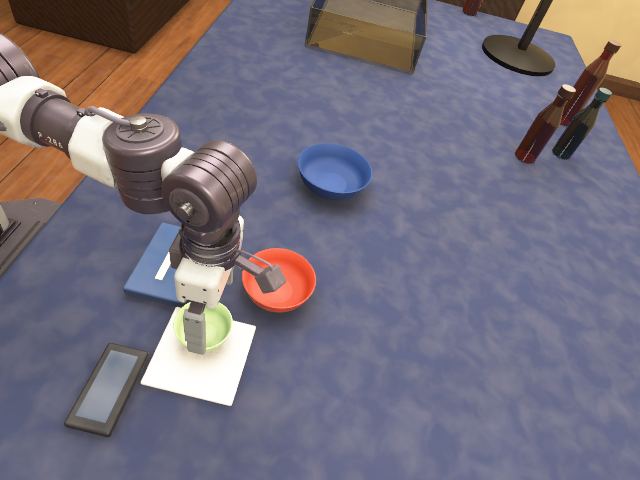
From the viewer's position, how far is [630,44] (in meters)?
3.210

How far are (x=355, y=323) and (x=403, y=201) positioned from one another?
338 millimetres

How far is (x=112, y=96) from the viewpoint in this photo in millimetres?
2258

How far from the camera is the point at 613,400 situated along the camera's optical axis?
743 millimetres

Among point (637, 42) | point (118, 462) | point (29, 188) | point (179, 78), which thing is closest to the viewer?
point (118, 462)

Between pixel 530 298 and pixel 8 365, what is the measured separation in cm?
86.0

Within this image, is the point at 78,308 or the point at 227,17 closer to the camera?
the point at 78,308

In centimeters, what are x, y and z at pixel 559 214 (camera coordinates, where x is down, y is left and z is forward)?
(-5.9, -55.4, 104.3)

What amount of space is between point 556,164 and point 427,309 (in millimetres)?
658

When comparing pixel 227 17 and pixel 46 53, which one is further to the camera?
pixel 46 53

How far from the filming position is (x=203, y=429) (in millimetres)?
601

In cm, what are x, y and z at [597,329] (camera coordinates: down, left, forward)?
(16.6, -51.4, 83.6)

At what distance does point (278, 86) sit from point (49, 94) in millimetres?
783

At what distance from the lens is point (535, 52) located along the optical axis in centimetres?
157.1

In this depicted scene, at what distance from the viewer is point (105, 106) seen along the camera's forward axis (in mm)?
2197

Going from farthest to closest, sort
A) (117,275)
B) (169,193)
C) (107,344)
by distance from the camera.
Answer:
(117,275) → (107,344) → (169,193)

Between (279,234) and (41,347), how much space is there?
0.415 m

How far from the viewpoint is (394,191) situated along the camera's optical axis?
0.993 meters

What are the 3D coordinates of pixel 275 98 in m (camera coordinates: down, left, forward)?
(-0.361, 0.113, 1.150)

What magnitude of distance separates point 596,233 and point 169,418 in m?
0.961

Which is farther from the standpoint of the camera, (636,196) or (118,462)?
(636,196)

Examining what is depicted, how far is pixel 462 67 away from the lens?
1.460 metres

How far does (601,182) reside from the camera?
1.162 metres
